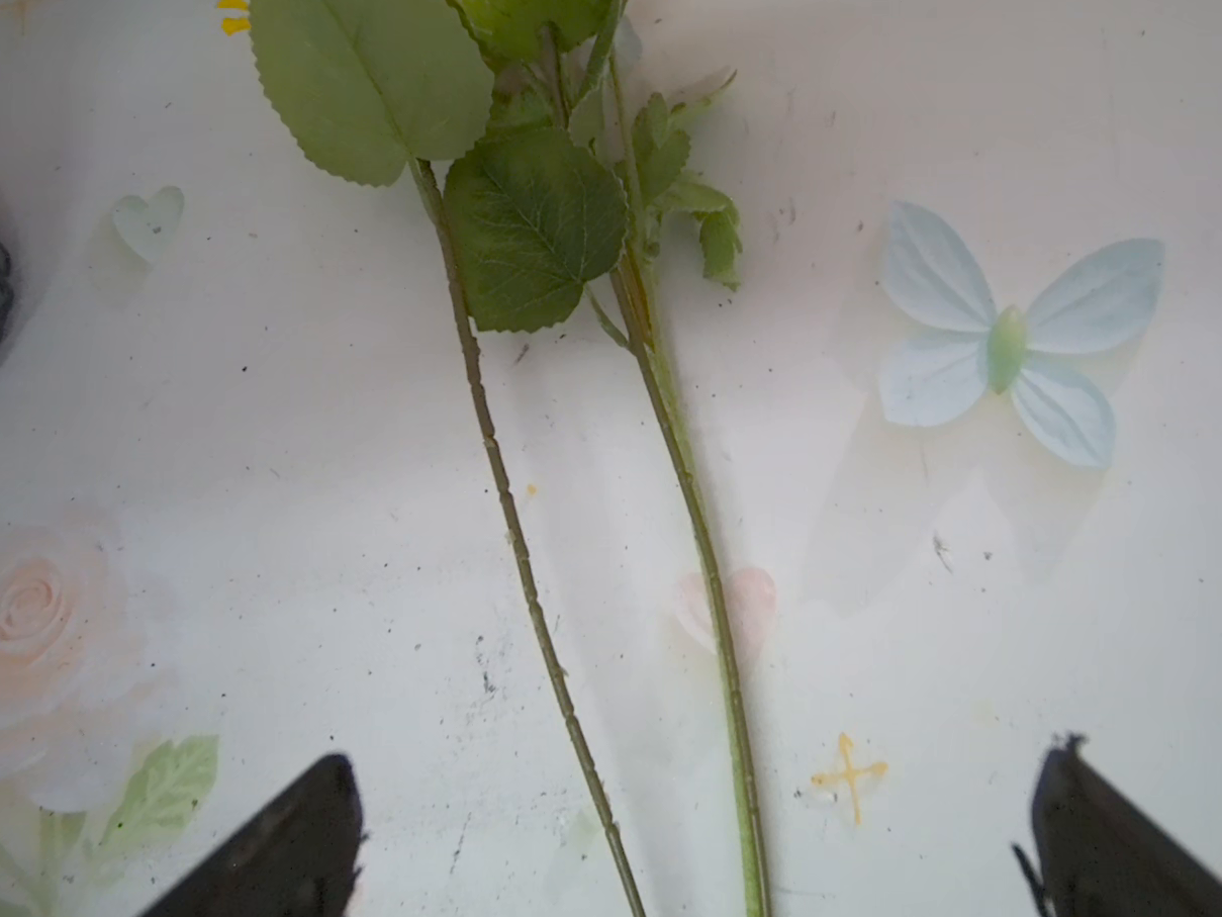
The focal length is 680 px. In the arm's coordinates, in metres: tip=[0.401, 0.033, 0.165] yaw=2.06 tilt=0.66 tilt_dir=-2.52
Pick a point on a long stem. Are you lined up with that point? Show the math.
Long stem: pixel (424, 174)
Going straight down, the gripper lands at: (740, 630)
Gap right in the picture ≈ -0.106 m
Gap up in the picture ≈ 0.146 m
Picture right, in the arm's axes = (cos(yaw), sin(yaw)) = (cos(2.06), sin(2.06)) = (-0.470, 0.883)
Picture up, in the arm's axes = (-sin(yaw), cos(yaw)) = (-0.883, -0.470)
Move = gap right * picture right + gap up * picture up = -0.106 * (-0.470, 0.883) + 0.146 * (-0.883, -0.470) = (-0.079, -0.162) m
Target = tip + move = (0.401, 0.033) + (-0.079, -0.162) = (0.322, -0.129) m
Distance to move = sqrt((-0.079)^2 + (-0.162)^2) = 0.180 m
Lined up (within 0.02 m)? 0.180 >= 0.02, so no
